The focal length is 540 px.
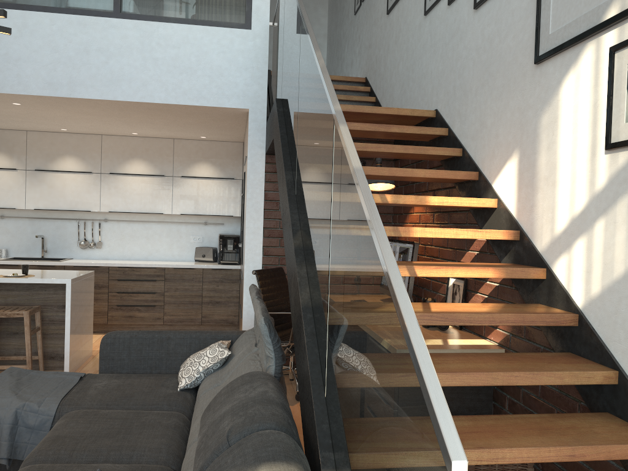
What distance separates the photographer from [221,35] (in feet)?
15.8

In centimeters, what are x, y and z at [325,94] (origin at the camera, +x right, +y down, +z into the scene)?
(4, -51, 198)

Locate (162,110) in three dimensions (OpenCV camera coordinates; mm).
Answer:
(-1400, -1161, 5037)

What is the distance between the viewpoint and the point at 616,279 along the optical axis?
2114 mm

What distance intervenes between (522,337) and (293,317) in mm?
1242

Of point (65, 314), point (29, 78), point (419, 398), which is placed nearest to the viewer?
point (419, 398)

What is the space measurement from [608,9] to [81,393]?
10.3 ft

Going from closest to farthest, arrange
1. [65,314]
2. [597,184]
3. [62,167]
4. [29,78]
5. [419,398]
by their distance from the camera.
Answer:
1. [419,398]
2. [597,184]
3. [29,78]
4. [65,314]
5. [62,167]

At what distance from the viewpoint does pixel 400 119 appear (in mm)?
4180

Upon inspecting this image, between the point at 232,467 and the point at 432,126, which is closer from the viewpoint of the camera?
the point at 232,467

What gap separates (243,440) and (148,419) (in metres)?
1.24

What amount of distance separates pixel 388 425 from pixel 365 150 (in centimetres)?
253

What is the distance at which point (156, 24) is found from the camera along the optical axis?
4.72 meters

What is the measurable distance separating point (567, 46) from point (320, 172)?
4.34 ft

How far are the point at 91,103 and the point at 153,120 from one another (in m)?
0.82

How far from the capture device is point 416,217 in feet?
14.5

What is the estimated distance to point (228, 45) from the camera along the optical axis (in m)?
4.82

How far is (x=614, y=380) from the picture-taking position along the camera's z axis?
207cm

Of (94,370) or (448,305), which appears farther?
(94,370)

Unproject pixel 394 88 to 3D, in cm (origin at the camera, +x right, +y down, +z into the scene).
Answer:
(76, -139, 515)

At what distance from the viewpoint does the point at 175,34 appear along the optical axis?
15.6 ft

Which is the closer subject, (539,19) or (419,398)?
(419,398)

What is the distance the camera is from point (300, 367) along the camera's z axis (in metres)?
2.12
